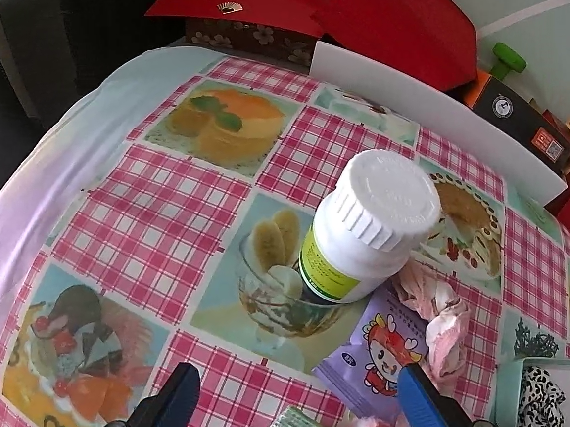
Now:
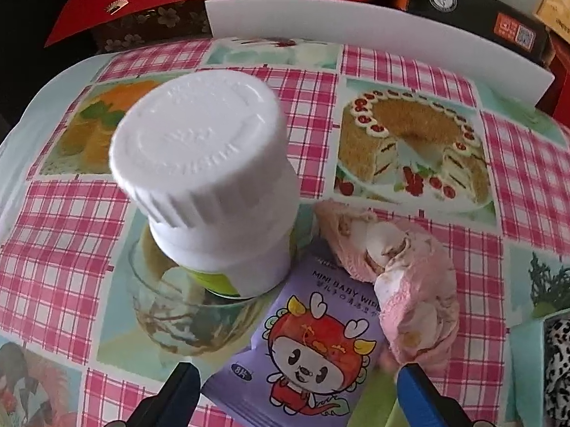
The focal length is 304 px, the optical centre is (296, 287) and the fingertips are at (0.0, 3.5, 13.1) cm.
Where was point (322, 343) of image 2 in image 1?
[394, 349]
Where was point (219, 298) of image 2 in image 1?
[317, 298]
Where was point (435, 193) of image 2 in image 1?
[465, 261]
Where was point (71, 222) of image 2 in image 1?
[179, 197]
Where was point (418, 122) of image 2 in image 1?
[462, 206]
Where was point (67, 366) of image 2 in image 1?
[153, 322]
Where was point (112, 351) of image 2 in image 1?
[208, 319]
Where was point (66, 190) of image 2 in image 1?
[176, 165]
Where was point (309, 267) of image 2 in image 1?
[385, 295]
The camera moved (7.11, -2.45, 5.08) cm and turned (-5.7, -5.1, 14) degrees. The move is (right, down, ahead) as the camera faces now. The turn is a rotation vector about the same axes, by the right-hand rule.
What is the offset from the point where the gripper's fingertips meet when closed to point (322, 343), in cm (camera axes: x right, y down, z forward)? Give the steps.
Match in image 1: (394, 349)
Lens distortion: small
Corrected for the turn = (394, 349) rotated by (5.7, 5.1, -14) degrees = (432, 291)
Disparity in x = 432 − 322 = 110 px
Pixels from centre = 432 − 296 = 136 px
Depth = (focal length × move right − pixels from centre × move ahead) / disparity = (304 × 7.11 − 136 × 5.08) / 110 = (2161.44 − 690.88) / 110 = 1470.56 / 110 = 13.4 cm
Right of the camera = (x − centre x) × depth / focal length = (322 − 296) × 13.4 / 304 = 1.1 cm
Down from the camera = (y − centre y) × depth / focal length = (343 − 287) × 13.4 / 304 = 2.5 cm
Offset = (right, down, depth) − fingertips = (1.1, 2.5, 13.4) − (0.0, 3.5, 13.1) = (1.1, -1.0, 0.3) cm
Between the fingers? maybe
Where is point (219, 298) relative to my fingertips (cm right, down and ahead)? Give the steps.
Match in image 1: (317, 298)
Lens distortion: small
Corrected for the turn = (317, 298) rotated by (5.7, 5.1, -14) degrees = (343, 259)
Disparity in x = 343 − 219 = 124 px
Pixels from centre = 343 − 296 = 47 px
Depth = (focal length × move right − pixels from centre × move ahead) / disparity = (304 × 7.11 − 47 × 5.08) / 124 = (2161.44 − 238.76) / 124 = 1922.68 / 124 = 15.5 cm
Right of the camera = (x − centre x) × depth / focal length = (219 − 296) × 15.5 / 304 = -3.9 cm
Down from the camera = (y − centre y) × depth / focal length = (298 − 287) × 15.5 / 304 = 0.6 cm
Offset = (right, down, depth) − fingertips = (-3.9, 0.6, 15.5) − (0.0, 3.5, 13.1) = (-3.9, -2.9, 2.4) cm
Between the fingers? no
